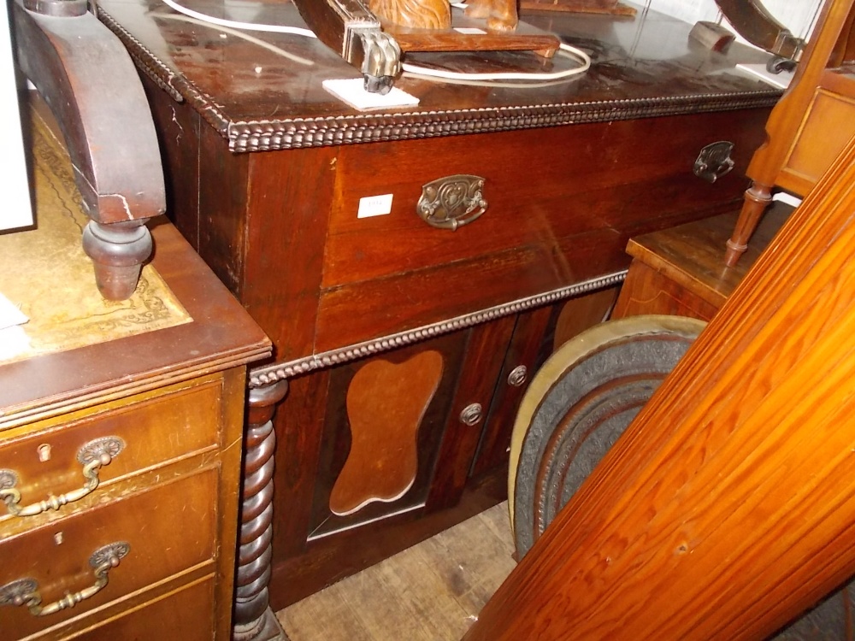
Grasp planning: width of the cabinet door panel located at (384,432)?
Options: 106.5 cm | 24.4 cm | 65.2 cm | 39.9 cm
24.4 cm
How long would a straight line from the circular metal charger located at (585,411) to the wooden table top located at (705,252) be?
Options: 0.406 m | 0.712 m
0.406 m
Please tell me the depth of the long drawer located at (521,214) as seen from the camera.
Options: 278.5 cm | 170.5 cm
170.5 cm
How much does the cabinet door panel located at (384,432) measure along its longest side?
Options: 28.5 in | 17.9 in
17.9 in
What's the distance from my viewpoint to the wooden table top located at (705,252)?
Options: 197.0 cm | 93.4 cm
197.0 cm
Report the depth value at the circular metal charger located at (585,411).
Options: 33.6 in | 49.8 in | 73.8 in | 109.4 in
73.8 in
